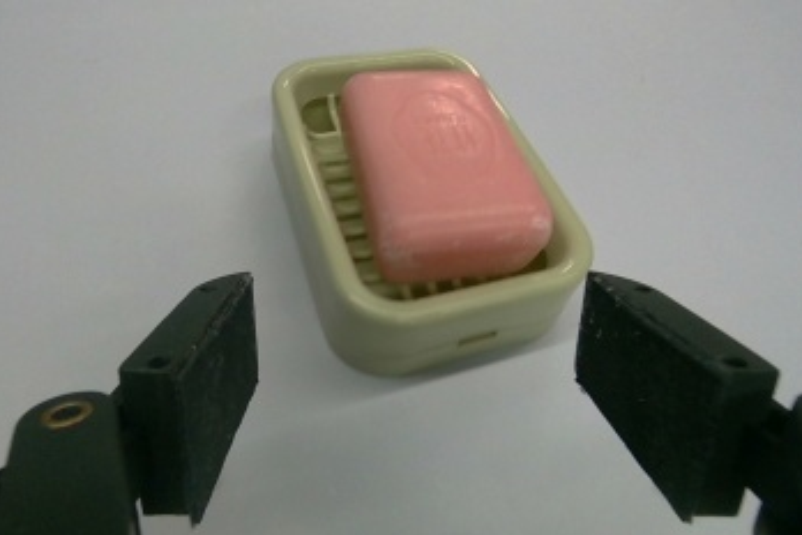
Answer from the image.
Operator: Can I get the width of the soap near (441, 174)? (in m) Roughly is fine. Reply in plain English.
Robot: The estimated width of the soap near (441, 174) is 0.05 m.
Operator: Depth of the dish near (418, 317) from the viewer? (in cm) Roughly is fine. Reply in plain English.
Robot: The range from the camera to the dish near (418, 317) is 14 cm.
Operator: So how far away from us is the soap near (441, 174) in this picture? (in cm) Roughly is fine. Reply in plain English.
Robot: Relative to the camera, the soap near (441, 174) sits at a depth of 15 cm.
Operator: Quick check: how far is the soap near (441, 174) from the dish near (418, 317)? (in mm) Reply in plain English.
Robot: The real-world distance between the soap near (441, 174) and the dish near (418, 317) is approximately 42 mm.
